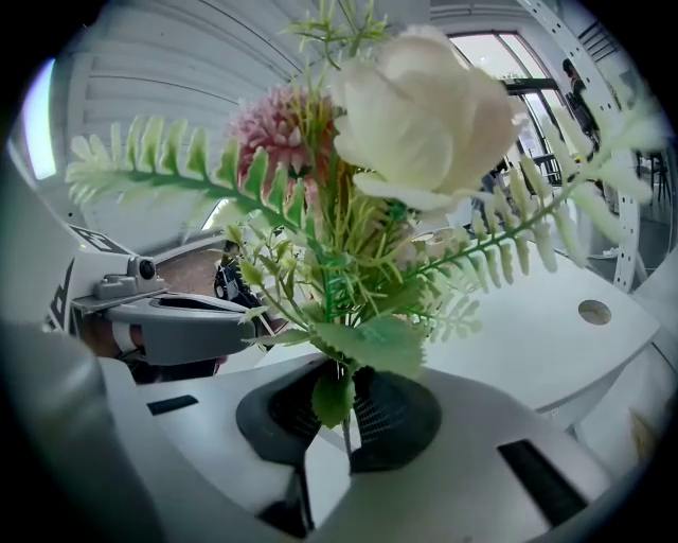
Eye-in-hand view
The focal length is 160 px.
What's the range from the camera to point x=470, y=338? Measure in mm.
That's 194 millimetres.
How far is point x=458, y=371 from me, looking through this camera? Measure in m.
Close to 0.163 metres.
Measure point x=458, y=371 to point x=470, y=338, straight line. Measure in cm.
roughly 6.1 centimetres
